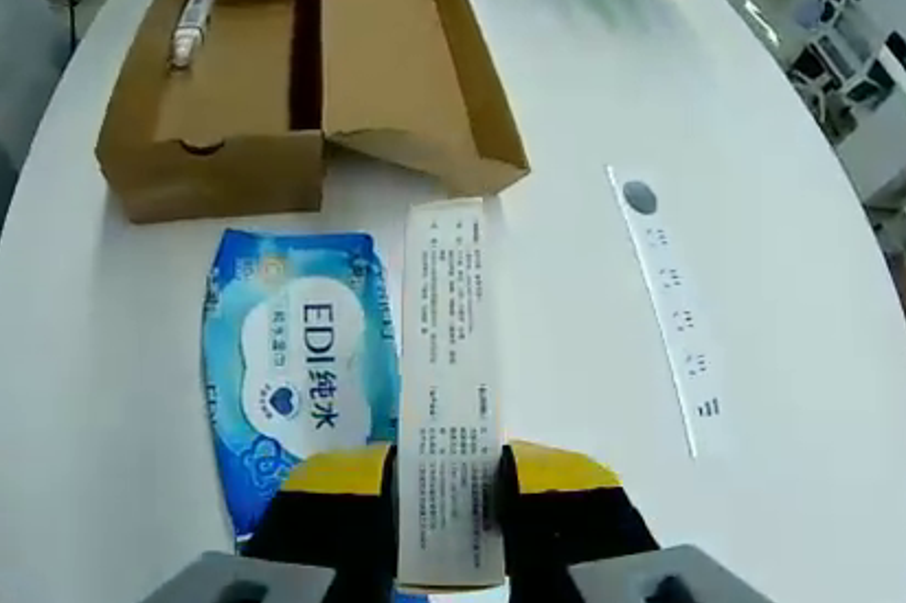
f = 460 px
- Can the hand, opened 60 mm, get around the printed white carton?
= Yes
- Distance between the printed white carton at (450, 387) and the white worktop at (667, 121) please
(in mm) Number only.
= 504
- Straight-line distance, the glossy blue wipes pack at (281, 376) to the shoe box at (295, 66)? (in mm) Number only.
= 296
